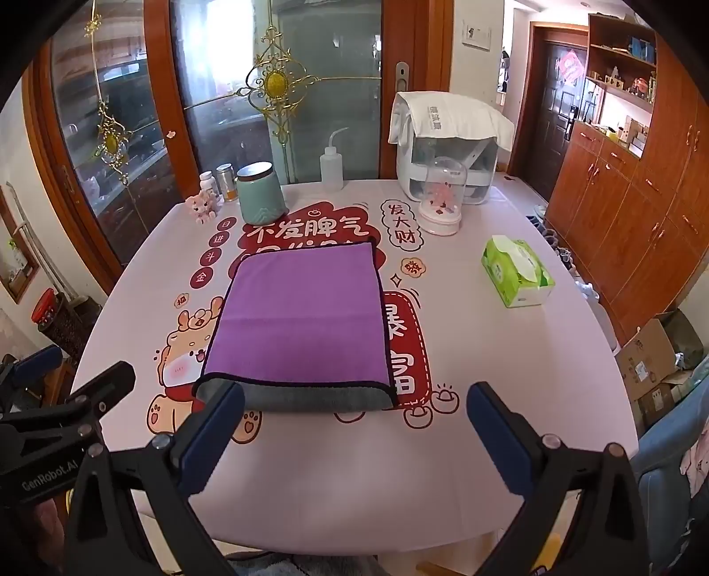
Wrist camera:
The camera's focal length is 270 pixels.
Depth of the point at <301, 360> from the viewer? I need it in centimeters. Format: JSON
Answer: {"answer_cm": 38.7}
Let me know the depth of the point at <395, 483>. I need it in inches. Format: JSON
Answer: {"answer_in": 11.0}
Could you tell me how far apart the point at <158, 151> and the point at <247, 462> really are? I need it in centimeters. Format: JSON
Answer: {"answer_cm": 222.4}
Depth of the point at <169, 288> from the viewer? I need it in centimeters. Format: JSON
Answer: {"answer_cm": 49.7}
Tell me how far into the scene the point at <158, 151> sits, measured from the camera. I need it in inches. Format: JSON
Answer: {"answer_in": 55.2}
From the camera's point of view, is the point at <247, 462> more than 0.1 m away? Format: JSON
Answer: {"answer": true}
